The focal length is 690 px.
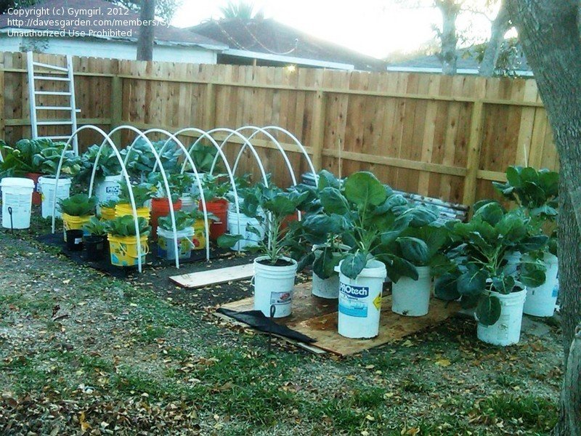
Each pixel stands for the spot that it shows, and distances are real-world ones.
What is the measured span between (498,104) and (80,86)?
6.65 metres

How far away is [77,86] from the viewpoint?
10.4m

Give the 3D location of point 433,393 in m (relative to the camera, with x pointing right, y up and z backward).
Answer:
(0.77, -0.94, -3.67)

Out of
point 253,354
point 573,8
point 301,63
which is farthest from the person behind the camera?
point 301,63

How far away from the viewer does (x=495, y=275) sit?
175 inches

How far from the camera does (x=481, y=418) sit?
3.33m

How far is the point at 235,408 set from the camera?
3373mm

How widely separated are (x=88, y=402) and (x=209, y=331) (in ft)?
4.23

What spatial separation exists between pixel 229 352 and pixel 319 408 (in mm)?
877

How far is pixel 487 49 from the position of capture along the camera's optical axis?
1155 centimetres

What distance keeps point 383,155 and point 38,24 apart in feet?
33.1

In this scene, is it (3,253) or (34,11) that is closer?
(3,253)

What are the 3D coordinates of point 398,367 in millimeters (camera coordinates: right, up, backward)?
(631, -873, -4020)

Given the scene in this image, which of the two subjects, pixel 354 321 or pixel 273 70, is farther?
pixel 273 70

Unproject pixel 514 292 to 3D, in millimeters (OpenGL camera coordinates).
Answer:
(1469, -488, -4508)

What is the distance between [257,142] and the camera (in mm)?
8523

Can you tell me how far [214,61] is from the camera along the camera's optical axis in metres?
16.4

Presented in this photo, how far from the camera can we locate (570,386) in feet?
7.45

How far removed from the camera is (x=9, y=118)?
9.59 m

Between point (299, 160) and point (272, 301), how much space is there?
363 cm

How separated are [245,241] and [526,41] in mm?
4366

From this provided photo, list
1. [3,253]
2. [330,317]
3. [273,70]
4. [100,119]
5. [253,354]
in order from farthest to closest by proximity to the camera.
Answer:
[100,119]
[273,70]
[3,253]
[330,317]
[253,354]

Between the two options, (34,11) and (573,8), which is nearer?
(573,8)
